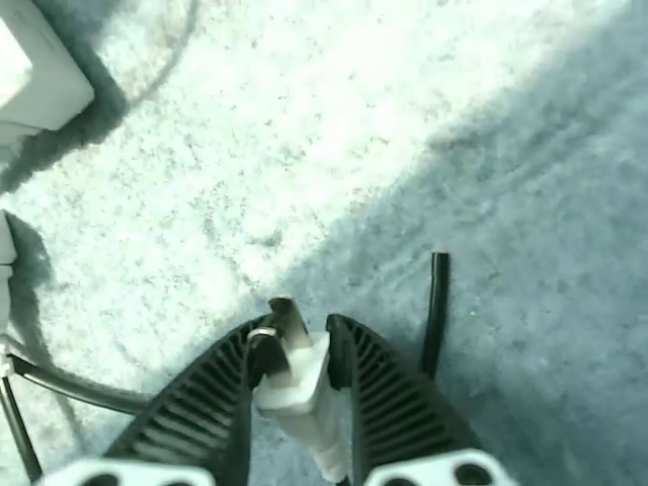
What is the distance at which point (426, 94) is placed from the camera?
132 mm

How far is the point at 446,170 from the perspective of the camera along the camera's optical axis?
133 mm

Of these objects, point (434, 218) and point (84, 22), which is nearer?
point (434, 218)

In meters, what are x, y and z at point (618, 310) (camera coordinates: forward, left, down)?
(0.125, -0.077, 0.018)

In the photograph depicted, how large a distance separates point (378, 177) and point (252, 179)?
0.042 metres

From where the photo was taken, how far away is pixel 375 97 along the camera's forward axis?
136 mm

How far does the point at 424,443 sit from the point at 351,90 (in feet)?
0.328

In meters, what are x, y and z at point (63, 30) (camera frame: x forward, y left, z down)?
(0.164, 0.098, -0.077)

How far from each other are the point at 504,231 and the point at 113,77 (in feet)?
0.462

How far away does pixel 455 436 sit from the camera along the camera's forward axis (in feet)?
0.271

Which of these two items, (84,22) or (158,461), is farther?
(84,22)

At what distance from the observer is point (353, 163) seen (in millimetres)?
140

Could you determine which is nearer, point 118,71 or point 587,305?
point 587,305

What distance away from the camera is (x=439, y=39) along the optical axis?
130 millimetres

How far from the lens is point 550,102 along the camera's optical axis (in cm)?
12.4

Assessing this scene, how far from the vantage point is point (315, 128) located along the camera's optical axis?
143 mm

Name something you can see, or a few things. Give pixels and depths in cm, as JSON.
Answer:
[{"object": "white two-prong plug", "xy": [296, 382], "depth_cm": 10.6}, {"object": "white block", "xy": [34, 61], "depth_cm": 13.3}]
